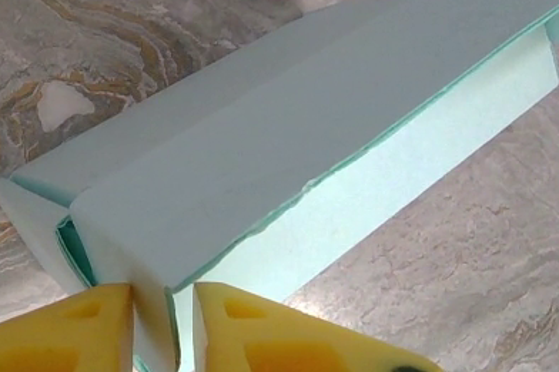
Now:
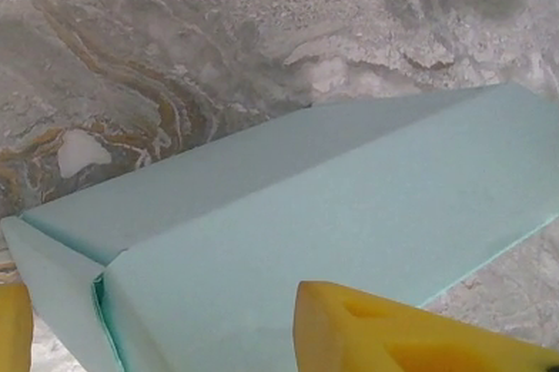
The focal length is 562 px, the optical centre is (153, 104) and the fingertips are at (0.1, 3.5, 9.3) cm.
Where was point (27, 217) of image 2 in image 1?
[14, 176]
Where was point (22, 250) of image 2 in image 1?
[10, 209]
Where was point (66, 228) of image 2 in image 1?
[44, 180]
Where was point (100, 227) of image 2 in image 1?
[72, 172]
